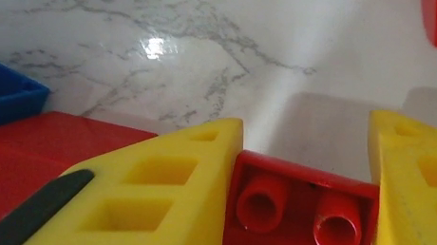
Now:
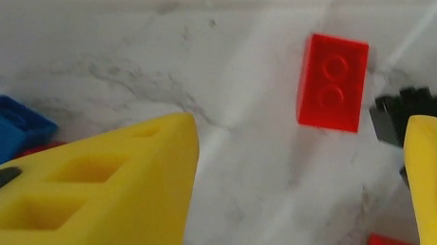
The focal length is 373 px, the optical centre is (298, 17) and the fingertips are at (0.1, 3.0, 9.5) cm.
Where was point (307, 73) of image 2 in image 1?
out of view
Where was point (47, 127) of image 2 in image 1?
[37, 93]
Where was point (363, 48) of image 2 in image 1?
out of view
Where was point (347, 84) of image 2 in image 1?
out of view
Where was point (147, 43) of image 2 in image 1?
out of view
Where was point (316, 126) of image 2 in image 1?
out of view
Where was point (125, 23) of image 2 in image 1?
out of view
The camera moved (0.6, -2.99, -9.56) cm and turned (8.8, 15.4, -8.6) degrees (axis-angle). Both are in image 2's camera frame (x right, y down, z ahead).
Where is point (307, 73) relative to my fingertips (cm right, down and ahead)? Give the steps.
Match in image 1: out of view, so can't triangulate
Estimated depth ≈ 19.4 cm
Right of the camera = (x - centre x) · depth / focal length = (307 - 298) · 19.4 / 373 = 0.5 cm
Down from the camera = (y - centre y) · depth / focal length = (73 - 17) · 19.4 / 373 = 2.9 cm
From the fingertips = (right, down, depth) - fingertips = (0.5, 2.9, 19.4) - (0.1, 3.0, 9.5) = (0.4, -0.1, 9.9) cm
Between the fingers? no
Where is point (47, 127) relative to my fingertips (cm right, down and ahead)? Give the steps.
Match in image 1: (37, 93)
Lens distortion: small
With the camera's turn undone = (37, 93) rotated by (-8.8, -15.4, 8.6) degrees = (-189, 124)
Disparity in x = -189 - 47 = -236 px
Pixels from centre = -189 - 298 = -487 px
Depth = (focal length · move right - pixels from centre · move ahead) / disparity = (373 · 0.6 - (-487) · (-9.56)) / (-236) = (223.8 - 4655.72) / (-236) = -4431.92 / (-236) = 18.8 cm
Right of the camera ≈ -12.8 cm
Down from the camera ≈ 5.6 cm
From the fingertips = (right, down, depth) - fingertips = (-12.8, 5.6, 18.8) - (0.1, 3.0, 9.5) = (-12.9, 2.6, 9.3) cm
Between the fingers? no
